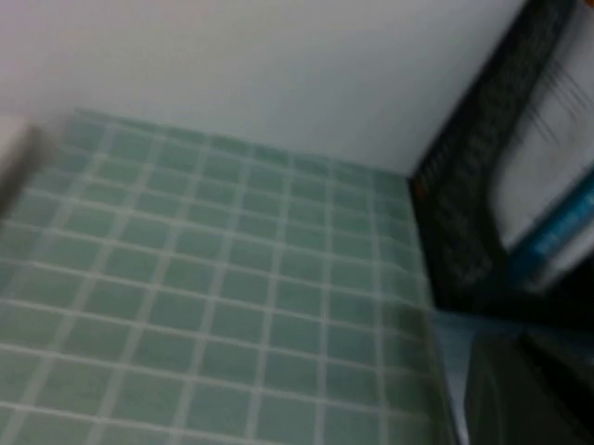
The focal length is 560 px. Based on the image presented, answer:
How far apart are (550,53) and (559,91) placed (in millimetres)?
41

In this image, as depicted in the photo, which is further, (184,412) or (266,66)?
(266,66)

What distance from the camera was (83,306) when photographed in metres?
0.431

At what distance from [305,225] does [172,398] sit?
0.233 meters

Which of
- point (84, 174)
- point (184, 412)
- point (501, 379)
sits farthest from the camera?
point (84, 174)

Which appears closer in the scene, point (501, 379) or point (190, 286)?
point (501, 379)

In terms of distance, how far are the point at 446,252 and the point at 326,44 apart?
0.795ft

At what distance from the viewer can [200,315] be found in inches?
17.83

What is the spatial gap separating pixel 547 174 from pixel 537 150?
3.0 cm

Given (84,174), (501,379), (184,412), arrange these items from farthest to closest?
(84,174) → (184,412) → (501,379)

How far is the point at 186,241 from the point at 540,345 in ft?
1.417

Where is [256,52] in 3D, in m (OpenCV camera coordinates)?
(-0.043, -0.180, 0.581)

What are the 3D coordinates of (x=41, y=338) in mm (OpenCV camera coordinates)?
(-182, 79, 402)

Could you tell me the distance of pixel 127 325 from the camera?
428 mm

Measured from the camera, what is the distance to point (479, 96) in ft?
1.905

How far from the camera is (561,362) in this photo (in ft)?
0.319

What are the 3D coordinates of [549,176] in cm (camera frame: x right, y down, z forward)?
(19.6, -4.0, 44.5)

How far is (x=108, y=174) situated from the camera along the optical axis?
55.2 centimetres

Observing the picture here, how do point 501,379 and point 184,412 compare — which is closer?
point 501,379

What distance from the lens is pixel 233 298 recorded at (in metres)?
0.475

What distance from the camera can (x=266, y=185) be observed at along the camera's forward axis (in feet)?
1.975

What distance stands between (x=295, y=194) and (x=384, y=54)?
17.1 centimetres

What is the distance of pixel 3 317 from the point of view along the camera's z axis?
407mm
